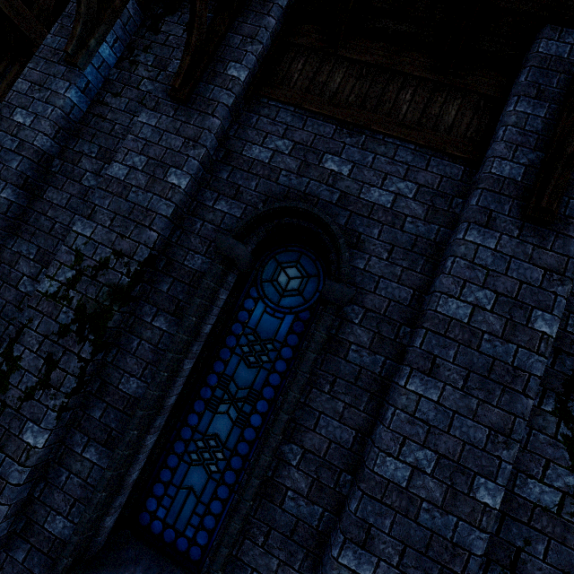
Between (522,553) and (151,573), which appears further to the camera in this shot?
(151,573)

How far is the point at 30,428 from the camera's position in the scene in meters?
2.83

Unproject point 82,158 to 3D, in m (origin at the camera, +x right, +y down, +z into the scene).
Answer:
(-2.68, -1.68, 3.75)

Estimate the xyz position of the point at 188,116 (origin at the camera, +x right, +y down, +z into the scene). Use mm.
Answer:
(-1142, -1987, 3338)

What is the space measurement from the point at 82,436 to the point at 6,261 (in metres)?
2.38

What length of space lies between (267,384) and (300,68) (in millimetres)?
3925

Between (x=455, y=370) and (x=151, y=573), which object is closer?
(x=455, y=370)

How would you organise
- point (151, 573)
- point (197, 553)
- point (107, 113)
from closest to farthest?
1. point (151, 573)
2. point (197, 553)
3. point (107, 113)

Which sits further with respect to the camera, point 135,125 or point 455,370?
point 135,125

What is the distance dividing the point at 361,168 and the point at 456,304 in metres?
1.79

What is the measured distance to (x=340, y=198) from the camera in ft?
10.6

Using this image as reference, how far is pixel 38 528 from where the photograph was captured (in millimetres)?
2912

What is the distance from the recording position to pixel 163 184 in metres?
3.20

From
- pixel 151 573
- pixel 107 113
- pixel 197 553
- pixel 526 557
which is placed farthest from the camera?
pixel 107 113

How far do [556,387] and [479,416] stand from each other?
35.8 inches

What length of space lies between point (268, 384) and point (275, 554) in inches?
59.4

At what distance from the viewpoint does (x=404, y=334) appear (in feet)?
9.43

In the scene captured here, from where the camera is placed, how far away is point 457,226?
114 inches

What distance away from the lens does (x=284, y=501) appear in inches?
107

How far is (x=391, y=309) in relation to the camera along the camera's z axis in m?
2.94

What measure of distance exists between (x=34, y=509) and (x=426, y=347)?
4.24m

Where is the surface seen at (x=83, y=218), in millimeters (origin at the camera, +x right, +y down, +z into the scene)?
(-2287, -772, 3230)

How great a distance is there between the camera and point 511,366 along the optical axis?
2.46m
